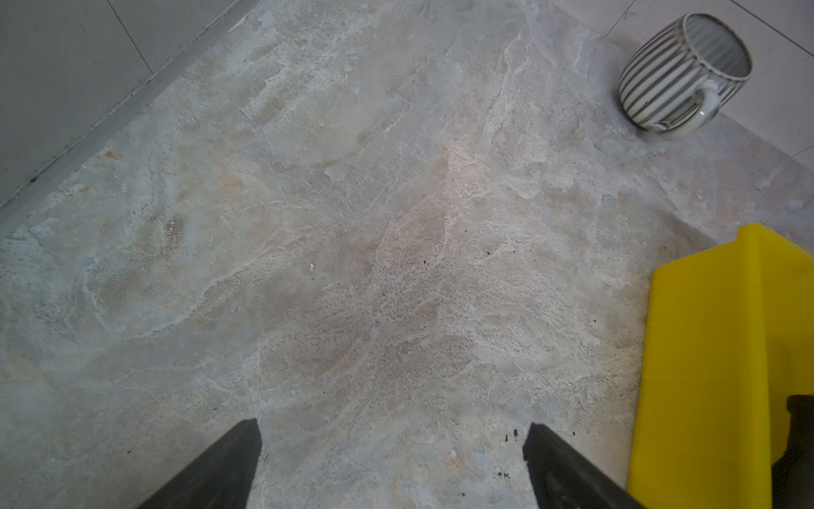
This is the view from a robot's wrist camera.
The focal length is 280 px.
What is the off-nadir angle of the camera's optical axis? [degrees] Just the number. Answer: 25
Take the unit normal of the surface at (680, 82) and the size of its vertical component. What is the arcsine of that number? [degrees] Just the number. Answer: 12
